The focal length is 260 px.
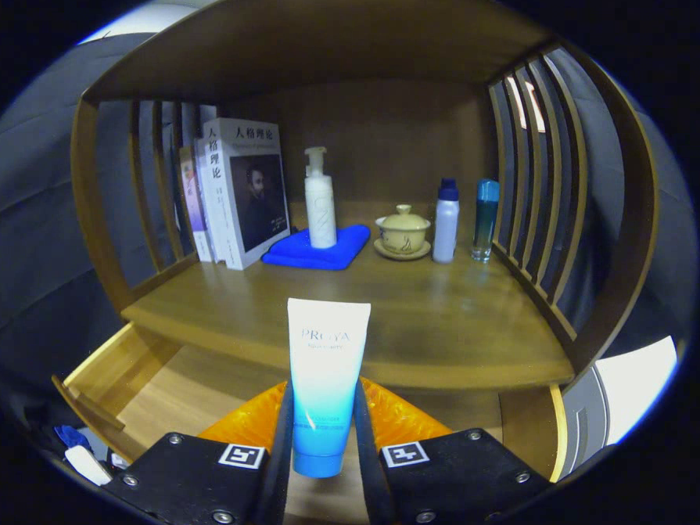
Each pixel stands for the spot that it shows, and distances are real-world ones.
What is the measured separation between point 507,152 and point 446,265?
0.240 meters

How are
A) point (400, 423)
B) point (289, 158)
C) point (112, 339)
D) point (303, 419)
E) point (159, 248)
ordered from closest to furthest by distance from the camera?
point (400, 423) < point (303, 419) < point (112, 339) < point (159, 248) < point (289, 158)

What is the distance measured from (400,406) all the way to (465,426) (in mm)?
201

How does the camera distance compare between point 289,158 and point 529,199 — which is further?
point 289,158

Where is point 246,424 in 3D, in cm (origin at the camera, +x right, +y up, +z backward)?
(-4.2, -7.9, -8.1)

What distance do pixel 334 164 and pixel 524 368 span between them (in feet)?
1.452

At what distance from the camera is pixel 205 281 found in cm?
33.2

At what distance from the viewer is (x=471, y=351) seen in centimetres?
19.3

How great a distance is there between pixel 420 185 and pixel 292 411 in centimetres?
42.5

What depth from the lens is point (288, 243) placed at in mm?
398

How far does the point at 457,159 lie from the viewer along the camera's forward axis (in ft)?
1.255

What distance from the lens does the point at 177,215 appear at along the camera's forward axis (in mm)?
353

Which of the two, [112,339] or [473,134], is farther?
[473,134]

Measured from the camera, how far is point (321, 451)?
4.28 inches

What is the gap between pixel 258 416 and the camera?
90 mm

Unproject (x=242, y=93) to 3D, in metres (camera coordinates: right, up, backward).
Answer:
(-0.190, 0.379, -0.355)

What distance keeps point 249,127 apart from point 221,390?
17.13 inches

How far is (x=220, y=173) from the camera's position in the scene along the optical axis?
30.1 cm

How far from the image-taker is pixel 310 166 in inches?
14.32

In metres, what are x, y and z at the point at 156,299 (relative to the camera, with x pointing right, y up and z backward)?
(-0.270, -0.056, -0.281)

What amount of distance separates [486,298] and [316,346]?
0.755ft

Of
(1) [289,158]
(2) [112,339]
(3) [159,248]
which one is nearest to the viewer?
(2) [112,339]

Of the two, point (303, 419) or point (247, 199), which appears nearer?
point (303, 419)
